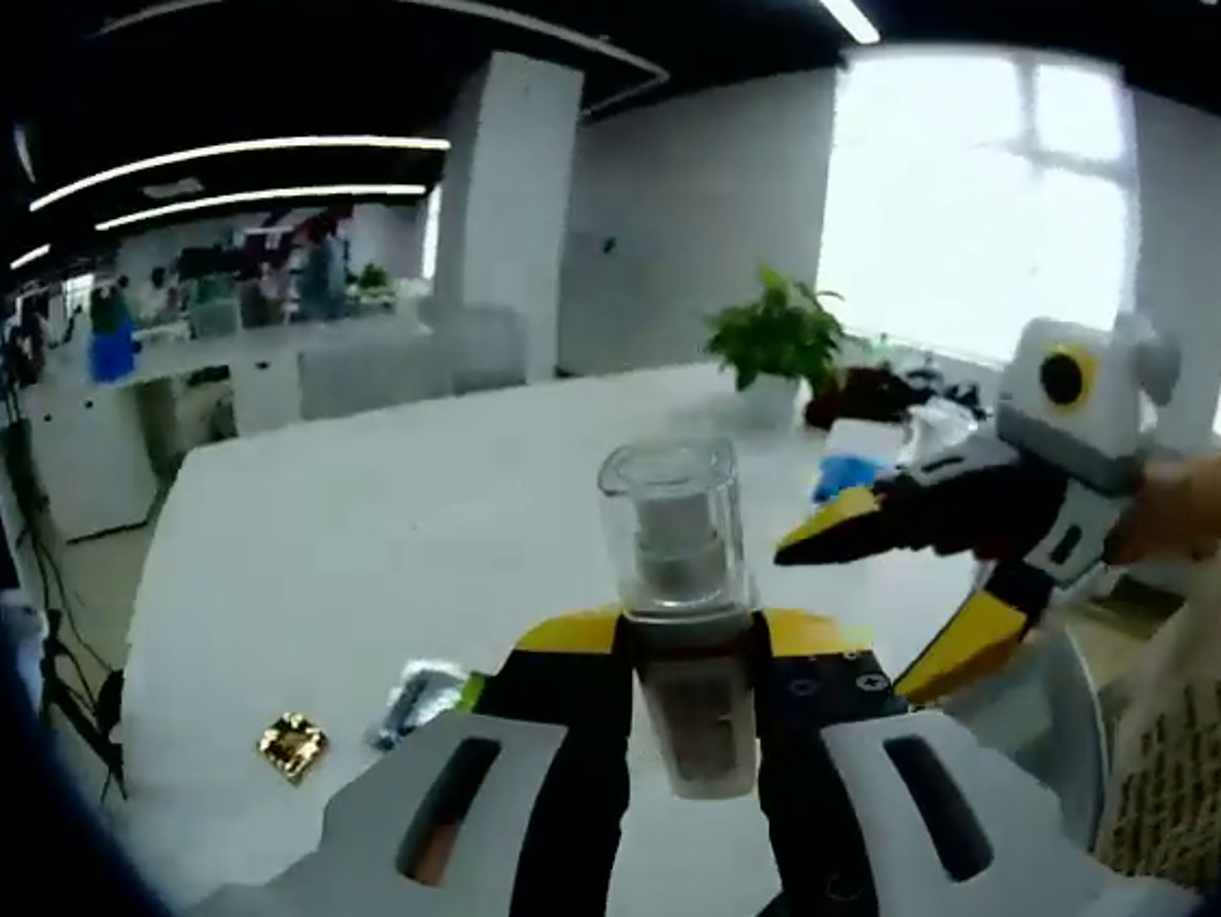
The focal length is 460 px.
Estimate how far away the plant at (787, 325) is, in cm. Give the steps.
Real span ≈ 31.5 cm
Opposite edges: (710, 328), (838, 324)
Span in pixels = sqrt((838 - 710)^2 + (328 - 324)^2) = 128 px
Depth = focal length * real span / span in pixels = 460 * 31.5 / 128 = 113.2 cm
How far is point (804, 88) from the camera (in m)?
2.116
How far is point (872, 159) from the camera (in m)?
2.004
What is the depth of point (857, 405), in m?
1.138
